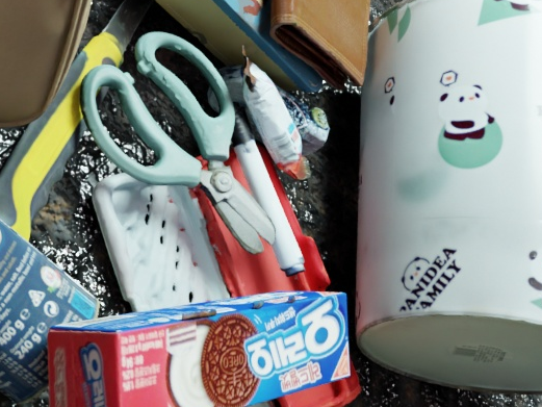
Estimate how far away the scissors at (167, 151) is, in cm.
64.1
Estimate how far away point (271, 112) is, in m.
0.68
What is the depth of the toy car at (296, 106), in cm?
73.9
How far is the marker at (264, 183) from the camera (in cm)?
67.2
